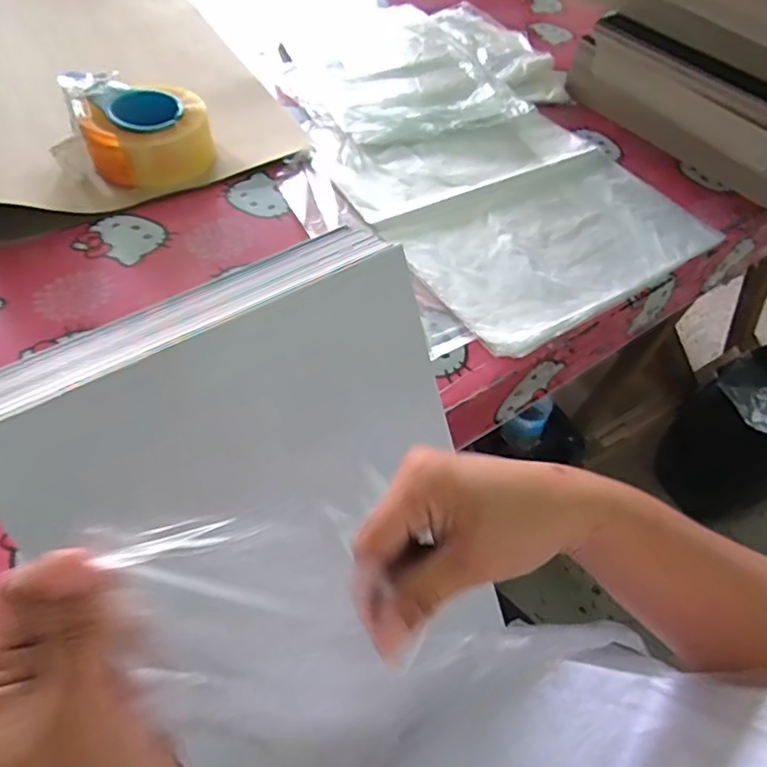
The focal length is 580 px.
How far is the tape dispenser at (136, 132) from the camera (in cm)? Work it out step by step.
Edges: (72, 123), (209, 123)
Actual span ≈ 15.5 cm
Span in the image = 209 - 72 = 137 px
Distance from the camera = focal length · actual span / span in the image = 580 · 15.5 / 137 = 65.6 cm
